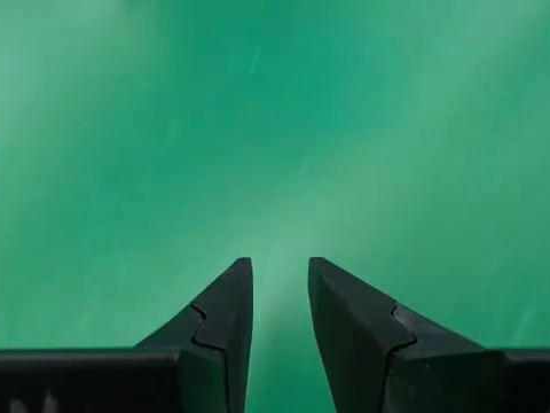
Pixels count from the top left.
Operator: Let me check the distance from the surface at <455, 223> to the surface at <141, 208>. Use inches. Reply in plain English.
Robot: It's about 5.6 inches.
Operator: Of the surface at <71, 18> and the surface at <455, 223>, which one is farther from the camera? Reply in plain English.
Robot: My answer is the surface at <71, 18>.
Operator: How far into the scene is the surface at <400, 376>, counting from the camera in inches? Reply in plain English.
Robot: Close to 2.3 inches.
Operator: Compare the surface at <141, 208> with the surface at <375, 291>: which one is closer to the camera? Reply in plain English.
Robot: The surface at <375, 291>, it seems.
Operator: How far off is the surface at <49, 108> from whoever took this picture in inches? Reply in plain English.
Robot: It's about 7.9 inches away.
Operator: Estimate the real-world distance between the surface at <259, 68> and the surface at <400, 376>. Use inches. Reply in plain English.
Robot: Close to 7.2 inches.
